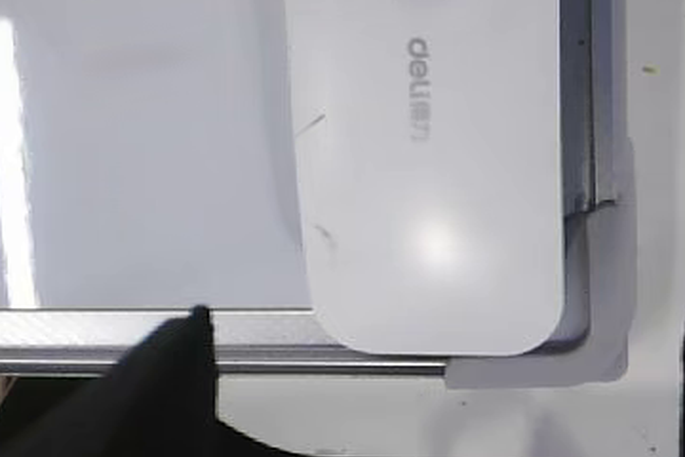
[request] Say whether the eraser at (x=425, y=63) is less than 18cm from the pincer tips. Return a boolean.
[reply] True
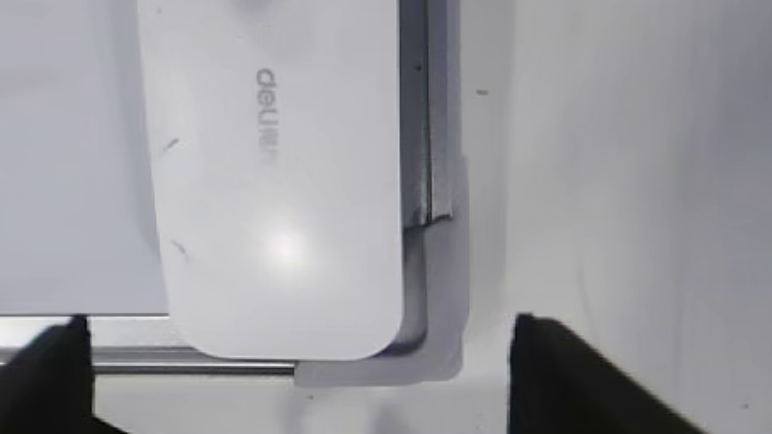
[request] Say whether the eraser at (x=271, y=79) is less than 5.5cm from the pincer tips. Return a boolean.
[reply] False
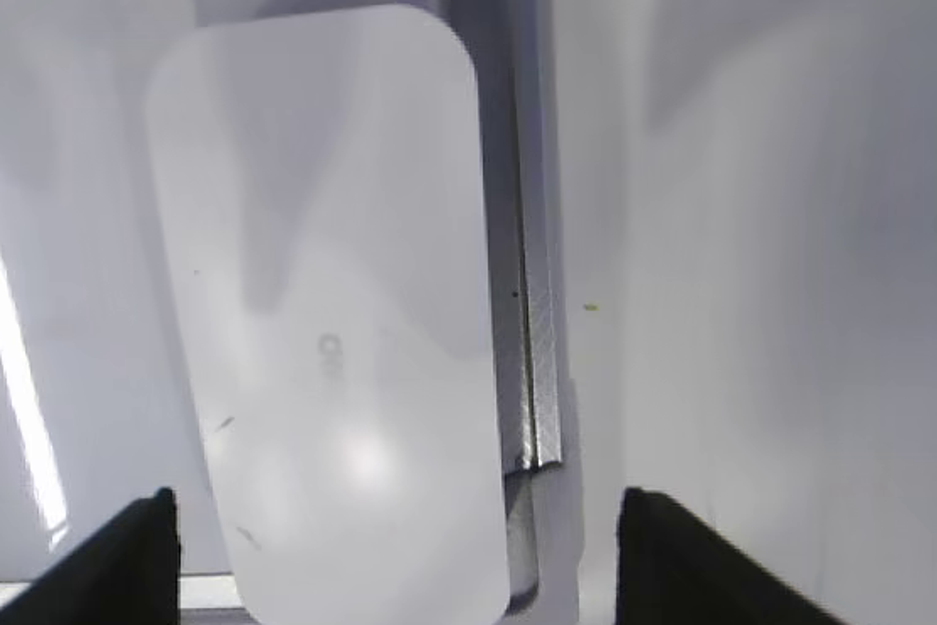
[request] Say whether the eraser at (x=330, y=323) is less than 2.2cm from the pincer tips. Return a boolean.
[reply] False
